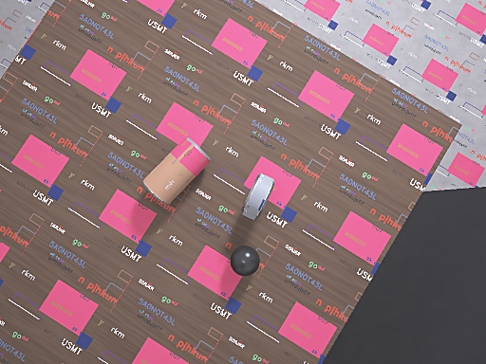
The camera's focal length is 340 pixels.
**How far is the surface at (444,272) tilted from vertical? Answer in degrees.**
Approximately 0°.

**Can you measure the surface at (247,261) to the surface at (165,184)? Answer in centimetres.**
Approximately 20 centimeters.

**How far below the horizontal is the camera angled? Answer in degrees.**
Approximately 86°.

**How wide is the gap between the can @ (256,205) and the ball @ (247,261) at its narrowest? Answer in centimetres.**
Approximately 5 centimeters.

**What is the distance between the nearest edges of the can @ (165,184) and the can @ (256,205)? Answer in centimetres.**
Approximately 9 centimeters.

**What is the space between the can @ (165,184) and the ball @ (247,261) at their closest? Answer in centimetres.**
Approximately 15 centimeters.

